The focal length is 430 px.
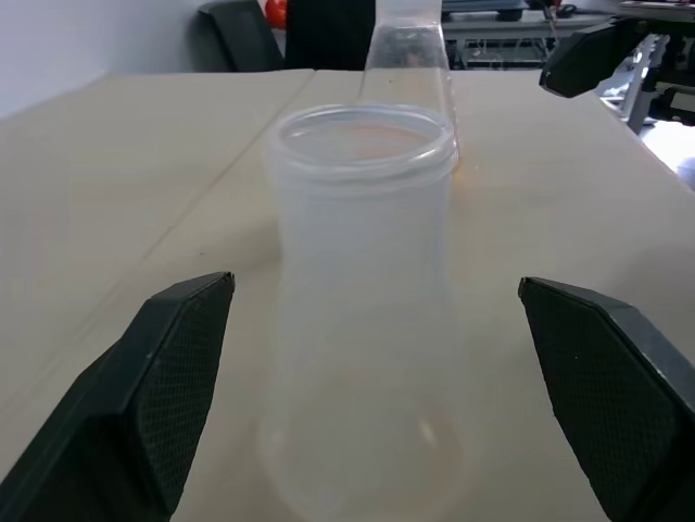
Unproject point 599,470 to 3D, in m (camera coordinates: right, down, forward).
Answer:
(0.042, 0.034, 0.070)

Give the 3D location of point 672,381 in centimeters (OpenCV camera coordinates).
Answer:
(4.5, 1.7, 5.9)

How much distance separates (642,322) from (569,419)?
22 mm

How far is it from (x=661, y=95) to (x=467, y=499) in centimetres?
21.5

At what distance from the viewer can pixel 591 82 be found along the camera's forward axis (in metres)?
0.22

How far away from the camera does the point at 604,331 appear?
0.07 metres

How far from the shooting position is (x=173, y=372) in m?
0.07

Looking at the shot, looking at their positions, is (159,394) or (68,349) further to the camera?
(68,349)

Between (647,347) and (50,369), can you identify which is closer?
(647,347)

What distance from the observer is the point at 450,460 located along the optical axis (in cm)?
15.7

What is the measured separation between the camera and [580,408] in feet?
0.25

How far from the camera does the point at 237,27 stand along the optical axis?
1.00 metres

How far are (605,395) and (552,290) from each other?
0.03 meters

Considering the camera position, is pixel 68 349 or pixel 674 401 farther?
pixel 68 349

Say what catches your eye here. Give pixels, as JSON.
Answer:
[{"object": "metal rack", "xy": [510, 33]}]

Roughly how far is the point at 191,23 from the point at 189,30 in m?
0.02

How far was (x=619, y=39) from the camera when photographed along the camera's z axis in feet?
0.68

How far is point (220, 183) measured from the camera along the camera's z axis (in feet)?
1.27
